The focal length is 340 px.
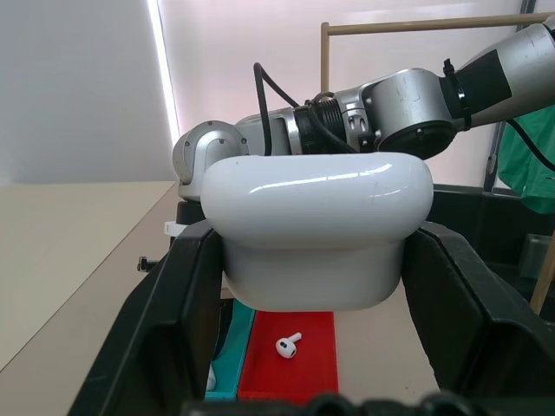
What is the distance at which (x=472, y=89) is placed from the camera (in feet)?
0.86

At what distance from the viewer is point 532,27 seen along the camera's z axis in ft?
0.84

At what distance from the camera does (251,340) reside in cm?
29.9

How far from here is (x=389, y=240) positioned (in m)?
0.08

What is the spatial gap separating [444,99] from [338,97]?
83 mm

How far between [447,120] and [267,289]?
233 millimetres

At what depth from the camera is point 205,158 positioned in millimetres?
246

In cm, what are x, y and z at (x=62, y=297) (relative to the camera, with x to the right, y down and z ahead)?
(-23.6, 9.7, 37.2)

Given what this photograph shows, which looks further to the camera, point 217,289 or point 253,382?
point 253,382

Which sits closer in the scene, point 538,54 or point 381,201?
point 381,201

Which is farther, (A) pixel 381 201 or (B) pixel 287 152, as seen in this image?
(B) pixel 287 152

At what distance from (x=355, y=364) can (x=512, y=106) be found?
9.24 inches

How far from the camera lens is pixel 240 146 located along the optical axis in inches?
10.32

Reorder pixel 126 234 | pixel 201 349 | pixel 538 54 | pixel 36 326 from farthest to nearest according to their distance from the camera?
pixel 126 234 → pixel 36 326 → pixel 538 54 → pixel 201 349

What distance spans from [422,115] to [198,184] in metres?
0.17

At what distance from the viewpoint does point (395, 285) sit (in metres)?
0.10

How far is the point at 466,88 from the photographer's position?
0.868 ft

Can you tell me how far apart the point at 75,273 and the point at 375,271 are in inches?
16.81

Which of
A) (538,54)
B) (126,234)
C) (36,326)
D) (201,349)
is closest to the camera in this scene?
(201,349)

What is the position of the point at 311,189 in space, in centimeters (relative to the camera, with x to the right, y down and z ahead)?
(0.8, -0.5, 7.7)

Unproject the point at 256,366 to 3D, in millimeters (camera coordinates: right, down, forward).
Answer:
(-17, 126, 275)

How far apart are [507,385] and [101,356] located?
2.90 inches

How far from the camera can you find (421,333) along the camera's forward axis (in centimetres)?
8.3
